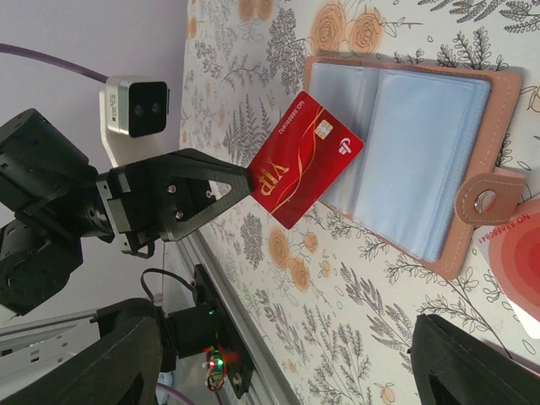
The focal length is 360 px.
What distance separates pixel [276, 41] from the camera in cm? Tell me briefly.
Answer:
Approximately 32.5 cm.
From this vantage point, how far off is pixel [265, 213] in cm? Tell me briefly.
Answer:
Approximately 37.4 cm.
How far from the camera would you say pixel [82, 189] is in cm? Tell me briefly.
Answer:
Roughly 32.5 cm.
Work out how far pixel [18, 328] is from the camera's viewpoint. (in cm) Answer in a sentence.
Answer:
Pixel [18, 328] sits about 68.0 cm away.
